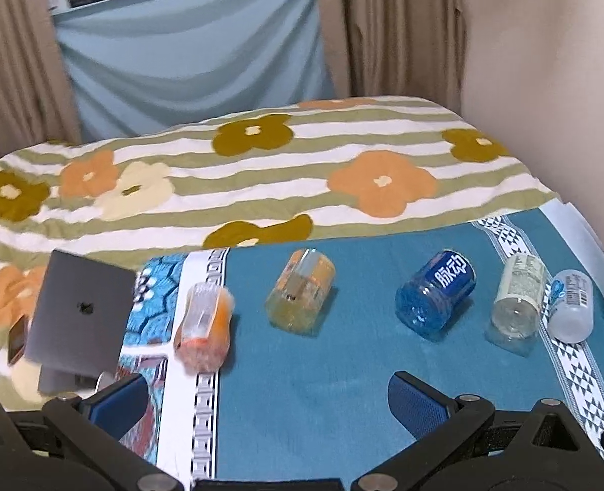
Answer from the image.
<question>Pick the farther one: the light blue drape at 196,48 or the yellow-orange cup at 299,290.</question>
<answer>The light blue drape.</answer>
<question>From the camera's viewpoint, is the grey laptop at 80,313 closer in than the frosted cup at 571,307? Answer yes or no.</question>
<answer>No.</answer>
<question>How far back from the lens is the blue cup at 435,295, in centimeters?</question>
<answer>36.7 centimeters.</answer>
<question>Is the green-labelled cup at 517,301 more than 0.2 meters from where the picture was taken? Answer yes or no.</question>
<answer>Yes.</answer>
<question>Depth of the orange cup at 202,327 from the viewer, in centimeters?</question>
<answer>36.3 centimeters.</answer>
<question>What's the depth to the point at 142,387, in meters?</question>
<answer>0.121 meters.</answer>
